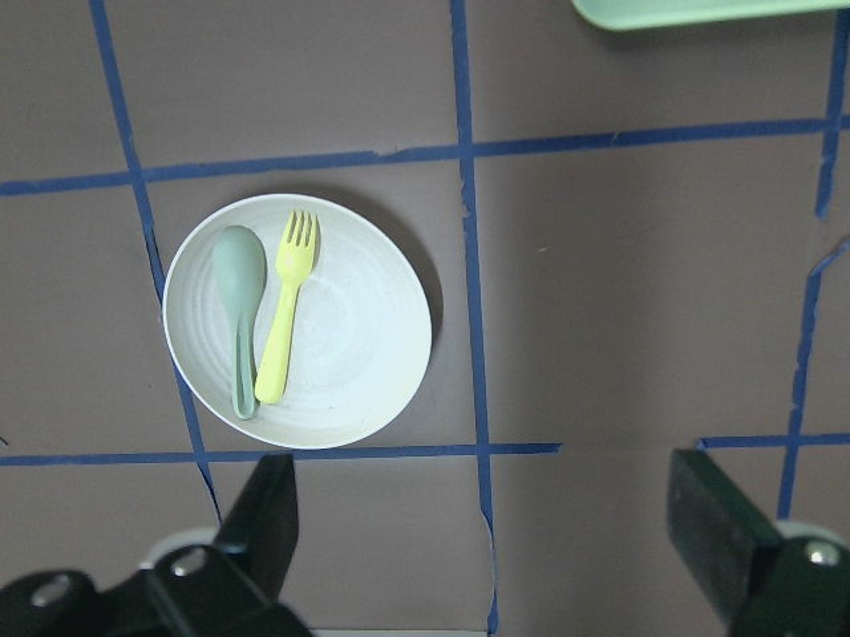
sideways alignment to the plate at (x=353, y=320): Left by 0.08 metres.
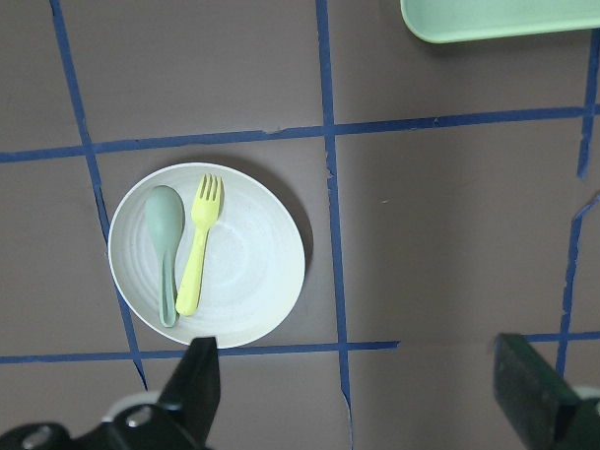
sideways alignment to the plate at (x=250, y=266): Left by 0.09 metres.
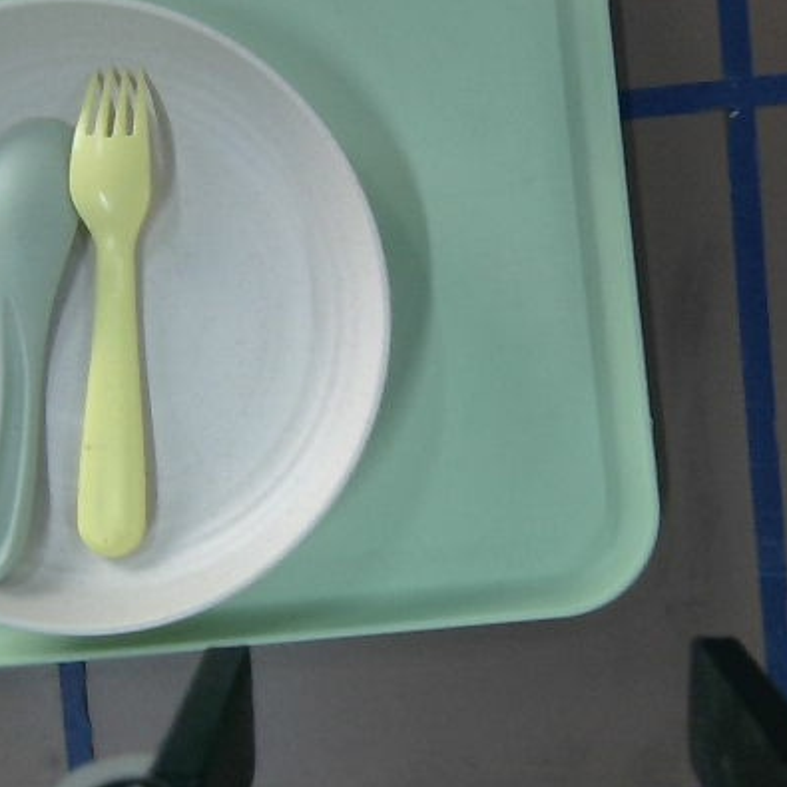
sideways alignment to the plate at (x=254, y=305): Left by 0.06 metres.
